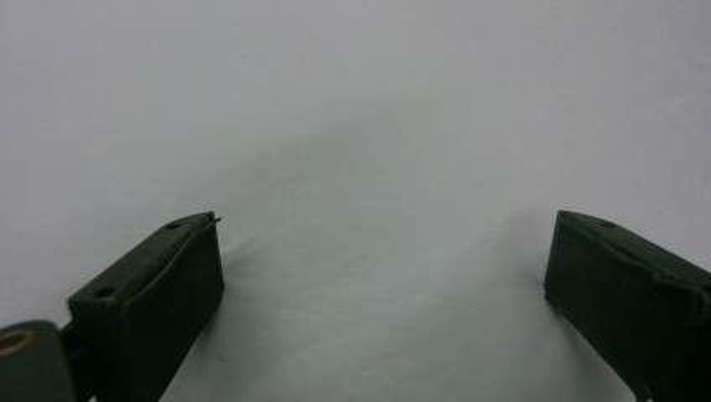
closer to camera (the spot at (193, 99) vs the spot at (44, 310)): spot at (44, 310)
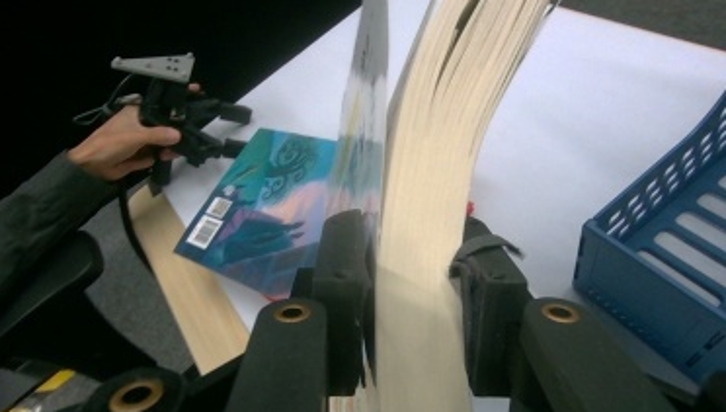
closer to camera (the spot at (174, 164) vs the spot at (518, 219)): spot at (518, 219)
